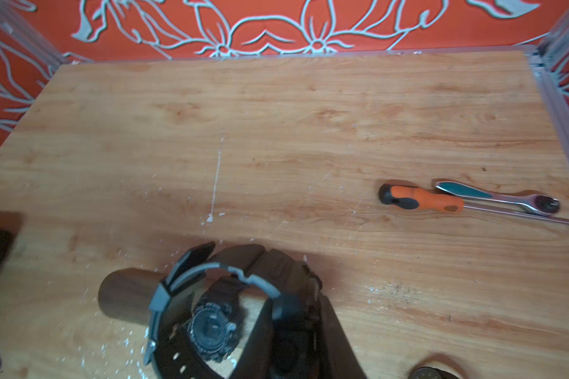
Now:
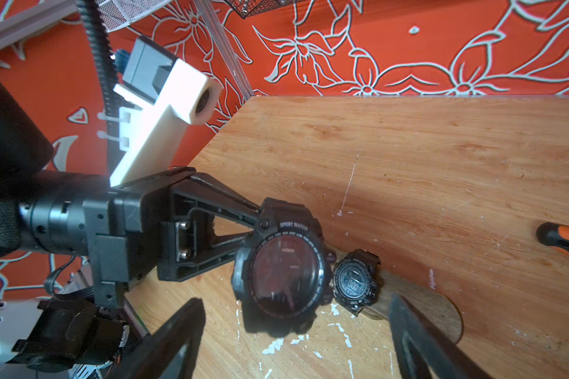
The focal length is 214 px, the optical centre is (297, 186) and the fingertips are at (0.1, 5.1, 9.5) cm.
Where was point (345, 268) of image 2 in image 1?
[201, 316]
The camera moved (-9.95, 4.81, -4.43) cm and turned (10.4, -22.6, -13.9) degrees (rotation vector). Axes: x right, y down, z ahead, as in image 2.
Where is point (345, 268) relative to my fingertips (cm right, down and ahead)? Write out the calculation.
Same point in image 1: (201, 316)
Lens distortion: small
With the camera's turn undone = (201, 316) rotated by (-10.4, 22.6, 13.9) degrees = (253, 337)
Parallax in x = 253 - 345 = -92 px
Pixels from centre = 253 - 297 = -44 px
Depth = (focal length * move right - pixels from centre * move ahead) / parallax = (214 * (-9.95) - (-44) * (-4.43)) / (-92) = (-2129.3 - 194.92) / (-92) = -2324.22 / (-92) = 25.3 cm
Right of the camera ~ 5.7 cm
Down from the camera ~ 9.1 cm
From the fingertips = (right, down, depth) - fingertips = (5.7, 9.1, 25.3) - (0.1, 5.1, 9.5) = (5.6, 4.0, 15.8) cm
If I closed now, would that point be between the fingertips? no
